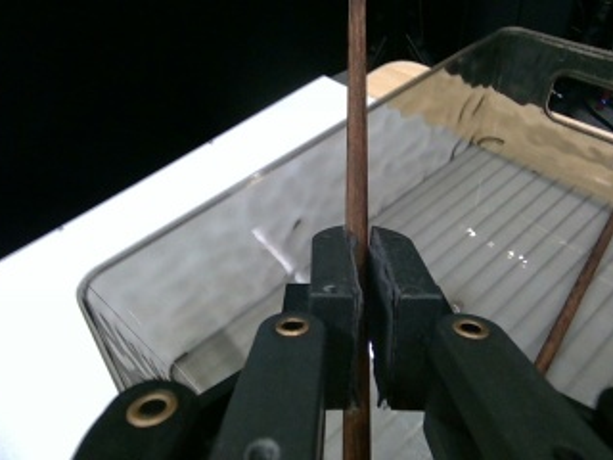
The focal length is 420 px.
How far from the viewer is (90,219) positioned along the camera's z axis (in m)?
0.29

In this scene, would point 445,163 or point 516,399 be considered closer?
point 516,399

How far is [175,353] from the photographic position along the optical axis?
0.21 m

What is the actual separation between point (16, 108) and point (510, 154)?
493mm

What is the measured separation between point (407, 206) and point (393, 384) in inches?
7.58

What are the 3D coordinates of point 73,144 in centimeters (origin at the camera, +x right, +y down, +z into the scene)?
(-28.3, -10.4, 51.1)

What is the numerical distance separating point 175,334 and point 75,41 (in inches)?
16.62

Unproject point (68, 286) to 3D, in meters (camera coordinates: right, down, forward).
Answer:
(-0.145, 0.034, 0.255)

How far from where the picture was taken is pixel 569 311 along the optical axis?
0.620ft

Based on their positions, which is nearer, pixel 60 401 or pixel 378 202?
pixel 60 401

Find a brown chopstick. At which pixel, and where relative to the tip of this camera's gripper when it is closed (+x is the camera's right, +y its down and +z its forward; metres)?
[355,123], offset (0.001, -0.033, -0.008)

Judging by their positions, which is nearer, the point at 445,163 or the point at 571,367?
the point at 571,367

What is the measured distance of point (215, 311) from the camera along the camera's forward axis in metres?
0.21

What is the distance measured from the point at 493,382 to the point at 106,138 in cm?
57.0

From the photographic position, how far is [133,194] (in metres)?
0.30

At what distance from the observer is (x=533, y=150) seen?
0.26 metres

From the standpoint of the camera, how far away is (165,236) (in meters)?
0.17

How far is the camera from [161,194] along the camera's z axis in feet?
0.98
